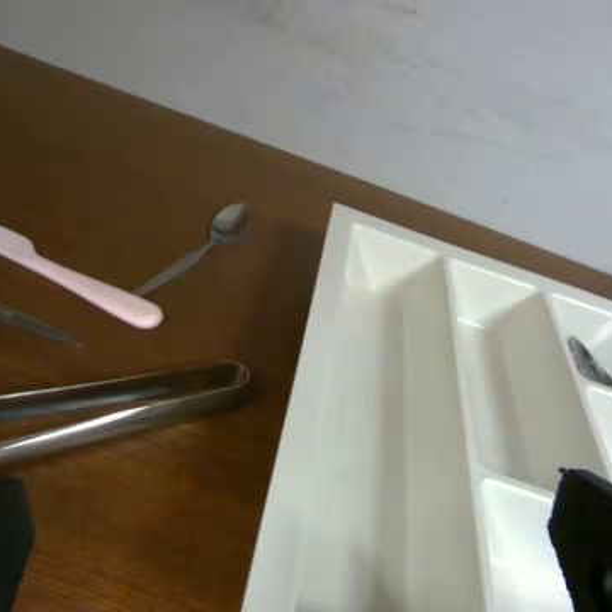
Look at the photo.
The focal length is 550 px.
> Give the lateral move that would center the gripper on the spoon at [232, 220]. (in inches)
2 in to the left, roughly.
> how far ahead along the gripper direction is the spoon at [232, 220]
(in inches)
15 in.
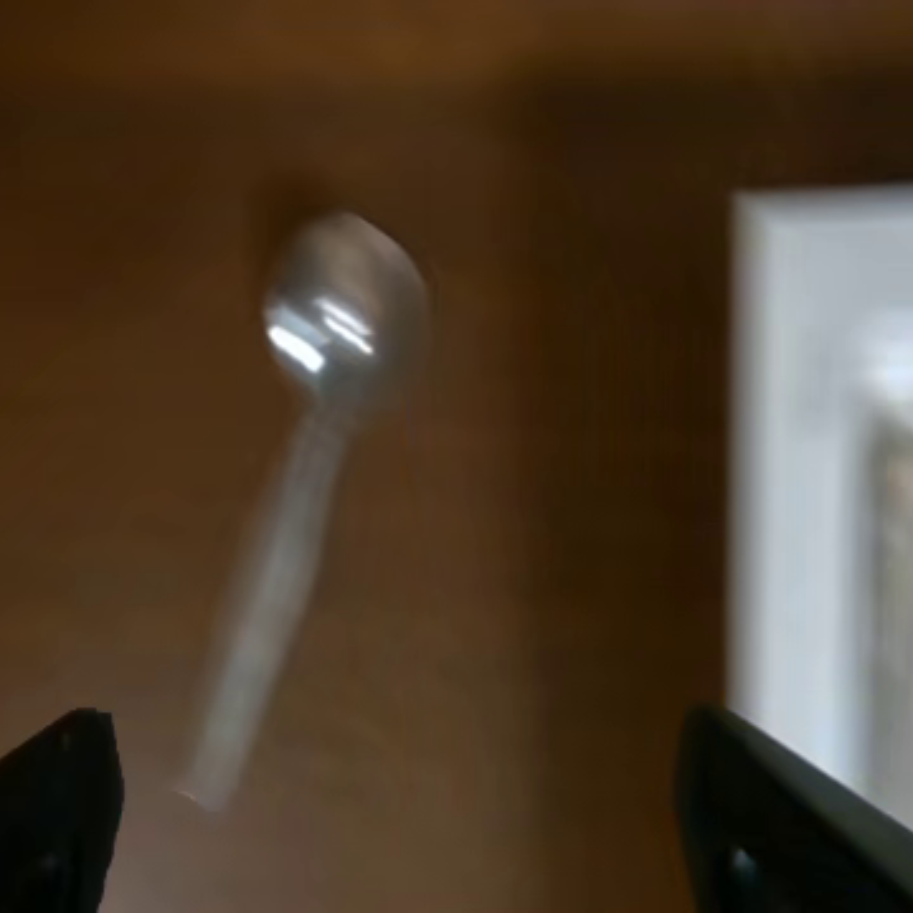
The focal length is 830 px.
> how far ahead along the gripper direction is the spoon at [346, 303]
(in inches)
4 in.
